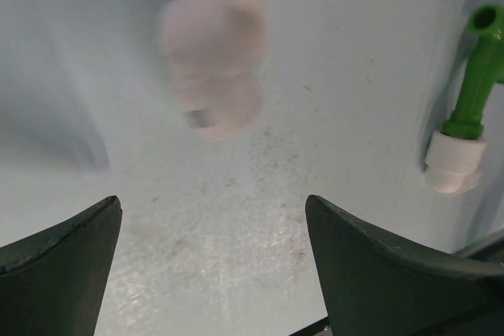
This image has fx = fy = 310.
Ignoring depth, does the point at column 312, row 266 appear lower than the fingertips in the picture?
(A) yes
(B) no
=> A
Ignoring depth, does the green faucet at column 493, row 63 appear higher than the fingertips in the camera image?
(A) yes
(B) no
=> A
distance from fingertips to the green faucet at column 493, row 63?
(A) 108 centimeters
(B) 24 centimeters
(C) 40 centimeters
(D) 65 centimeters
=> B
